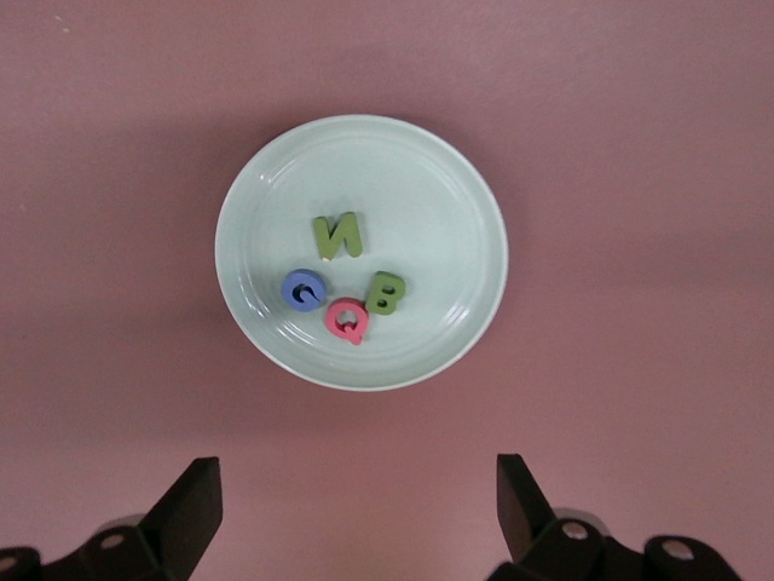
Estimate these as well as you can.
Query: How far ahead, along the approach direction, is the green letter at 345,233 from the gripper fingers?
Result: Approximately 17.2 cm
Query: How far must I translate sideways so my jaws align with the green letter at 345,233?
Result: Left 1.8 cm
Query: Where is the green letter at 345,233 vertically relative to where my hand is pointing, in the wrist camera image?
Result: Up 8.2 cm
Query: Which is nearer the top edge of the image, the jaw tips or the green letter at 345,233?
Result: The green letter at 345,233
